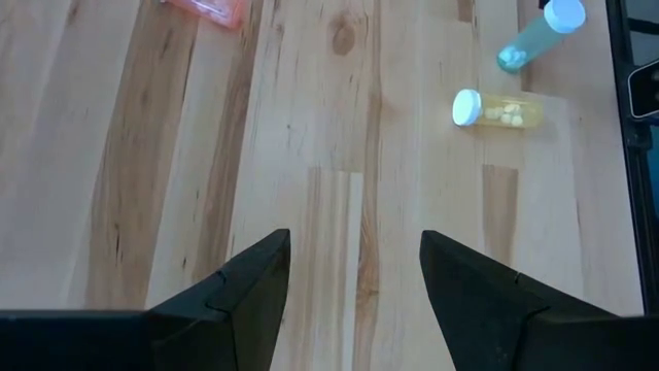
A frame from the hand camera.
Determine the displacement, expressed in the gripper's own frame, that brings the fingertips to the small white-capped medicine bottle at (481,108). Right: 9.8 cm, up: 2.7 cm, forward: 15.2 cm
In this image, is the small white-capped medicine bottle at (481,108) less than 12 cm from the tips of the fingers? No
